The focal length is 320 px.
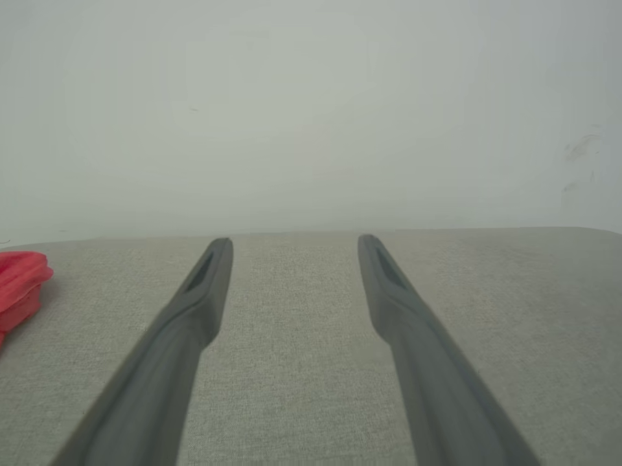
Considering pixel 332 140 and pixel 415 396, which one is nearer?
pixel 415 396

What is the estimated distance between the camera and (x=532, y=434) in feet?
0.702

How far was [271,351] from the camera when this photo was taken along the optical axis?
264mm

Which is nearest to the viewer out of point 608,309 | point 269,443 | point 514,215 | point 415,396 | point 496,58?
point 415,396

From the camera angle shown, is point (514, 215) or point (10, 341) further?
point (514, 215)

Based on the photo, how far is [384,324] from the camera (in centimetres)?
8.0

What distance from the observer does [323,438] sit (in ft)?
0.678

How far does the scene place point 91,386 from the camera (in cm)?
22.9

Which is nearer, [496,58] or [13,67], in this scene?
[13,67]

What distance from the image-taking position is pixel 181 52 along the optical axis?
1.616 feet

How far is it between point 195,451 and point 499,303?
0.310m

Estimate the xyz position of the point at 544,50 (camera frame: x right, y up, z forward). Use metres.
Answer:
(0.455, 0.356, 0.586)

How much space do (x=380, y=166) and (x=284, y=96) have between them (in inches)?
9.03

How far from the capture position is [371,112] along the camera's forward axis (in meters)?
0.586

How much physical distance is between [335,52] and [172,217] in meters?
0.429

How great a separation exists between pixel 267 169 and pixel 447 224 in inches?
16.89

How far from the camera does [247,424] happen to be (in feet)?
0.693

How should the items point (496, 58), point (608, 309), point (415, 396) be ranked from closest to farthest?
point (415, 396), point (608, 309), point (496, 58)

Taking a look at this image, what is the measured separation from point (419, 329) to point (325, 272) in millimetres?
306

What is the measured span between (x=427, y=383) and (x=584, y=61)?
33.64 inches

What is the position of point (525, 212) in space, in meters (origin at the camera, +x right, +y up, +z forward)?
(0.516, 0.049, 0.751)

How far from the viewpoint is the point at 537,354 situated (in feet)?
0.898

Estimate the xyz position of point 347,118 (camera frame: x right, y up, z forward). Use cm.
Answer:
(6.8, 21.3, 58.3)
